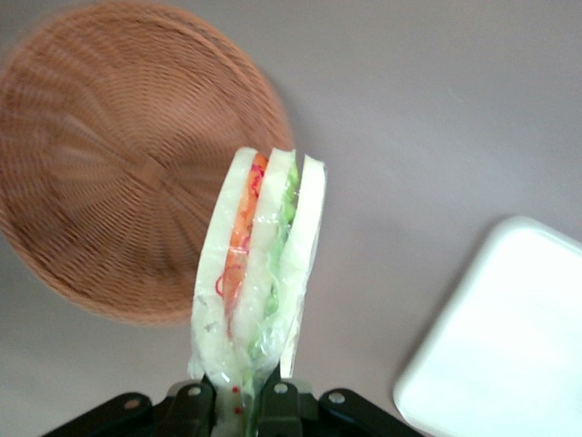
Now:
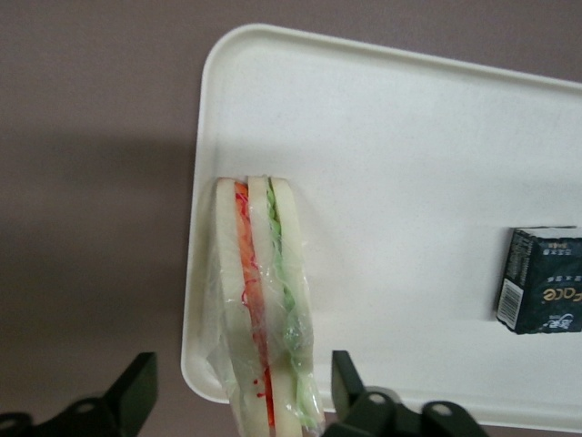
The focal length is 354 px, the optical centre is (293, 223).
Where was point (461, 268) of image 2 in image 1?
out of view
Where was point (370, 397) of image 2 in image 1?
on the gripper
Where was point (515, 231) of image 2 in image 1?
out of view
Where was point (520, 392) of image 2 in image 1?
out of view
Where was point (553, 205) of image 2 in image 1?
out of view
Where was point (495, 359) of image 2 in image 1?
out of view
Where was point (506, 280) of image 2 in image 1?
out of view
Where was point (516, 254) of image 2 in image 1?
out of view
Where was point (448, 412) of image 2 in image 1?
on the gripper
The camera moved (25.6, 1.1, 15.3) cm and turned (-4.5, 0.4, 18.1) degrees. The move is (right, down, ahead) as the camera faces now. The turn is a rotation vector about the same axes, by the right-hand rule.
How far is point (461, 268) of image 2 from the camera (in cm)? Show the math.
Match in image 1: out of view, so can't triangulate
Estimated depth ≈ 26.6 cm
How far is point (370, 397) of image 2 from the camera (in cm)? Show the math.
Match in image 1: it moves with the camera, so can't triangulate
Estimated depth ≈ 11.2 cm
